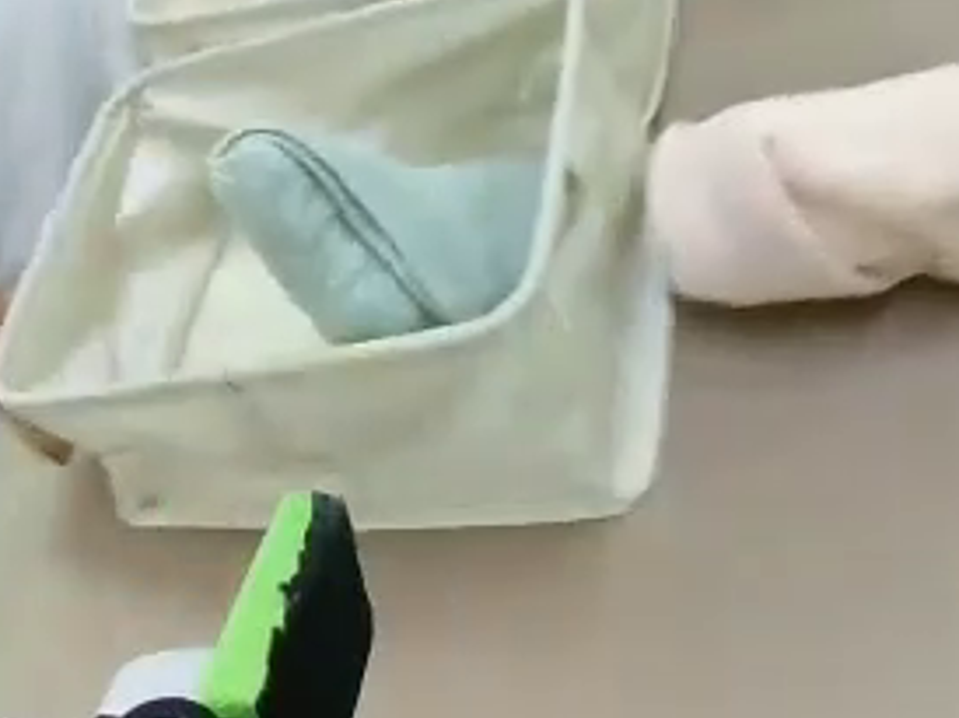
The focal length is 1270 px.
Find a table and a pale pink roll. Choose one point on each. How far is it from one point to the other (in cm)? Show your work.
Table: at (957, 509), depth ~ 50.8 cm
Pale pink roll: at (925, 166), depth ~ 53.5 cm
Offset in the image plane ~ 14.4 cm
Depth offset = 53.5 - 50.8 = 2.7 cm
Distance = sqrt(offset in the image plane**2 + depth offset**2) = sqrt(14.4**2 + 2.7**2) = 14.7 cm
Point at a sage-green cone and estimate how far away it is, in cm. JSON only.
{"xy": [379, 225], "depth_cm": 48.2}
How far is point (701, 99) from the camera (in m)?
0.708
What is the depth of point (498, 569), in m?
0.536
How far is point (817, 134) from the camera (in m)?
0.548
